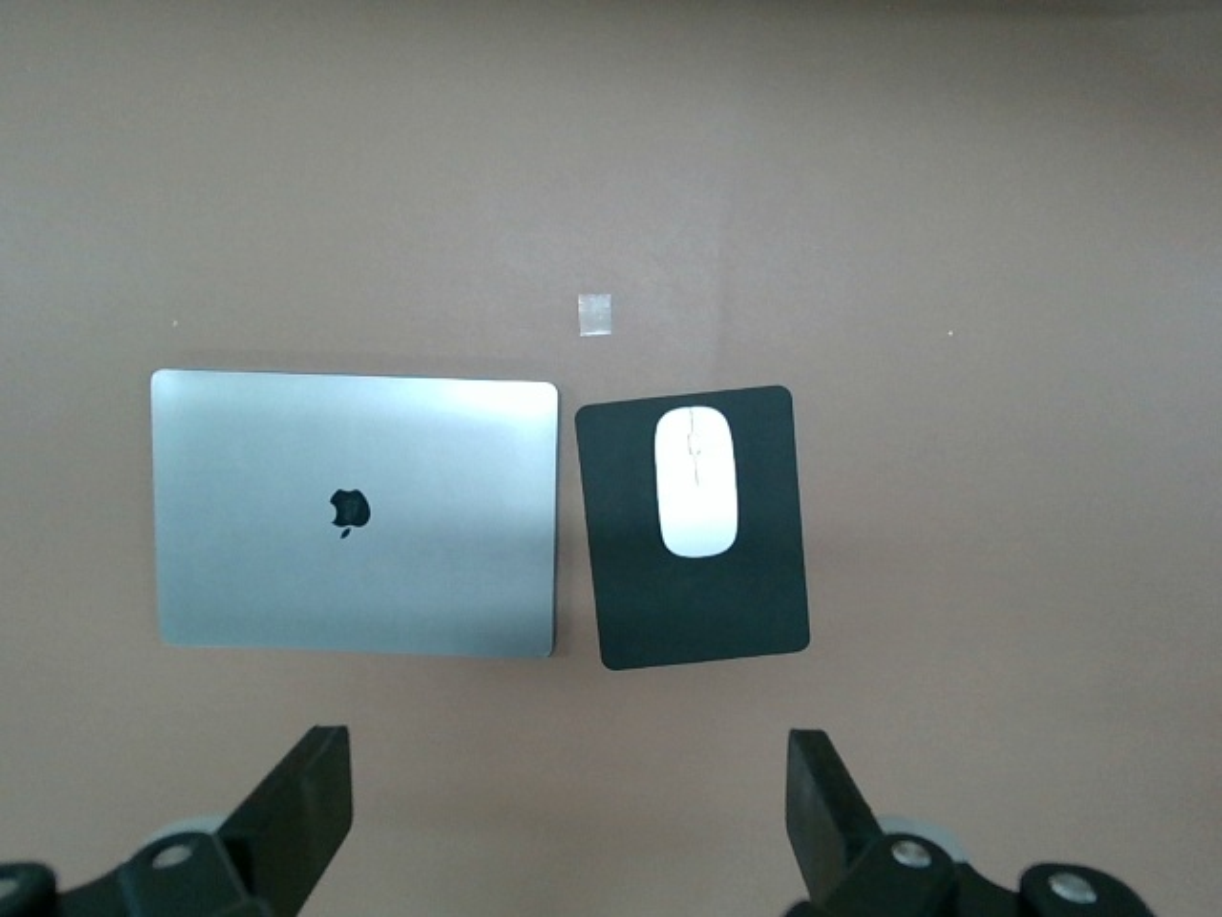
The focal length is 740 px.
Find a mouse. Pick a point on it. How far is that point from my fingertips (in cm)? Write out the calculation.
Where the fingertips would meet: at (570, 746), depth ≈ 16.4 cm
Mouse: at (694, 444), depth ≈ 55.8 cm
Ahead = object depth − fingertip depth = 55.8 − 16.4 = 39.4 cm
Right of the fingertips ≈ 6.8 cm
Down from the fingertips ≈ -7.9 cm
Total distance = √(ahead² + right² + down²) = √(39.4² + 6.8² + (-7.9)²) = 40.8 cm
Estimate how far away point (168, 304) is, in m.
0.55
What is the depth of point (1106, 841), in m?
0.59
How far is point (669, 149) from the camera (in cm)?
53.6
